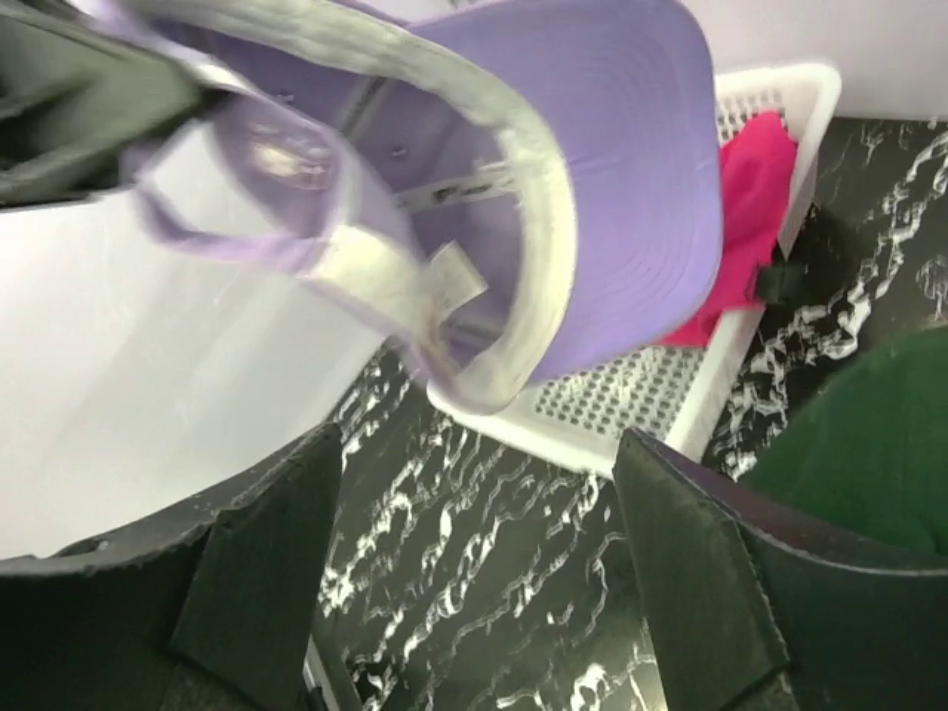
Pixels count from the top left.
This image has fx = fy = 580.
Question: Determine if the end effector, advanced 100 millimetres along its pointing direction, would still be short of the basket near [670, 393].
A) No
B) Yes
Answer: B)

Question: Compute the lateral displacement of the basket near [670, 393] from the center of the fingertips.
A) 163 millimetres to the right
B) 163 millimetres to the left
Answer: A)

